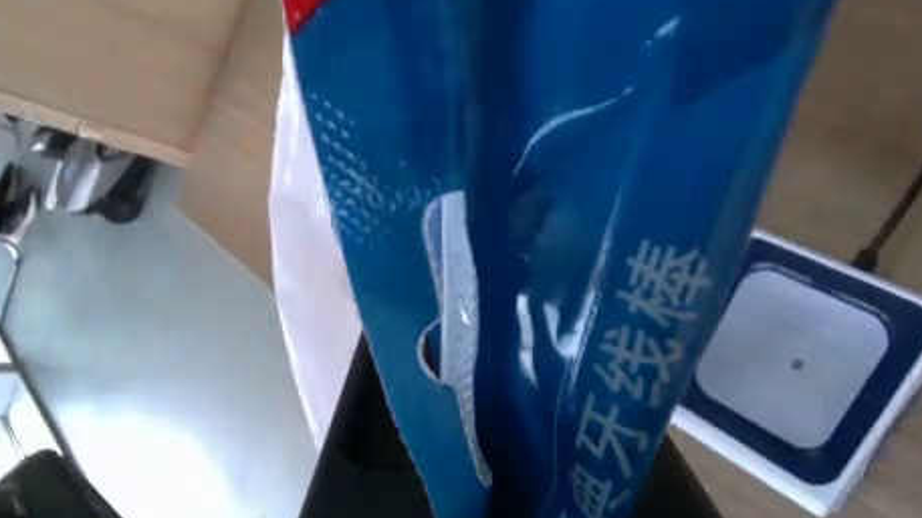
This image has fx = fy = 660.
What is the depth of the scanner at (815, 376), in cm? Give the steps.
Real span ≈ 10.0 cm
Edges: (770, 484), (861, 271)
Span in pixels = √((861 − 770)² + (484 − 271)²) = 232 px
Distance from the camera = focal length × real span / span in pixels = 660 × 10.0 / 232 = 28.4 cm
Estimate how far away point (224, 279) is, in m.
1.935
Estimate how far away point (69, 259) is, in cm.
257.0
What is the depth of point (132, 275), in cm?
226.5
